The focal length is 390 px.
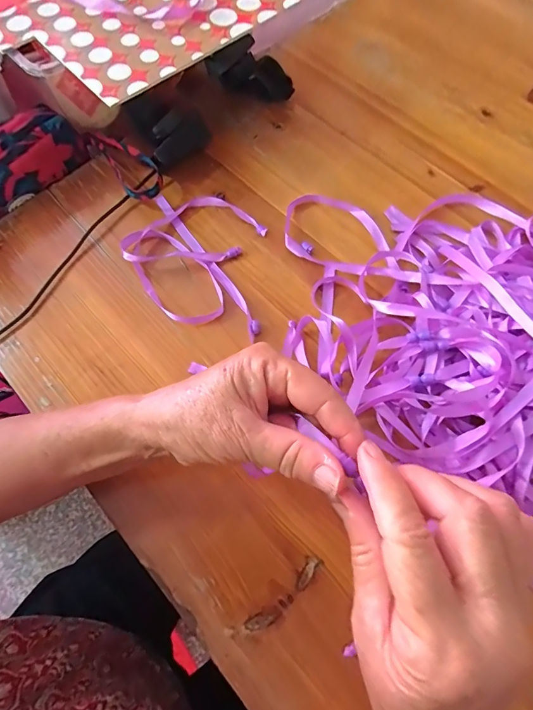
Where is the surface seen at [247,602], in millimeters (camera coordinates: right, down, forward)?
(-14, 182, 289)

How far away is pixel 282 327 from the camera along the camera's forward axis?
0.363 m

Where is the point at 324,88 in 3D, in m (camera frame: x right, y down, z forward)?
(0.069, -0.319, 0.469)

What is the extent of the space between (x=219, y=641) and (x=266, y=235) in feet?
1.139

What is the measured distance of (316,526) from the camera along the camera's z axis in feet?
0.988

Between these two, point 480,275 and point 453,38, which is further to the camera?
point 453,38

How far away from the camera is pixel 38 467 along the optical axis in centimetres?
25.8

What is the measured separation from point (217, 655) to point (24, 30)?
57.2 centimetres

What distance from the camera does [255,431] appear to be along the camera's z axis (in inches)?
7.80

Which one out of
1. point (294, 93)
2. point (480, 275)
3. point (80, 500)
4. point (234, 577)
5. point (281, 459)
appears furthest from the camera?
point (80, 500)

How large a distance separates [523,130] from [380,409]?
39.2 centimetres

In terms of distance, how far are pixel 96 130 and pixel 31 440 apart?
37.3cm

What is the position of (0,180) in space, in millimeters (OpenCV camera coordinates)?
(-262, -172, 386)

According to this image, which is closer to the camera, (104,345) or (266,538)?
(266,538)

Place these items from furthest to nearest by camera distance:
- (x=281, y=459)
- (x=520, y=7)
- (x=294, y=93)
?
(x=520, y=7), (x=294, y=93), (x=281, y=459)

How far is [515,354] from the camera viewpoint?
304mm

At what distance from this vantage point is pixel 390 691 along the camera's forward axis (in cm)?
15.0

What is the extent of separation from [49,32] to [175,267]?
0.250 metres

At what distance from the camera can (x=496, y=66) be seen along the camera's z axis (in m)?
0.487

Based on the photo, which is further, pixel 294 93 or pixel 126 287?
pixel 294 93

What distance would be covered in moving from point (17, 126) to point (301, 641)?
1.729ft

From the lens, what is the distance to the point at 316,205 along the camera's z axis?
0.413 metres

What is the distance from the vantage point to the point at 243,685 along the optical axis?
27.2cm
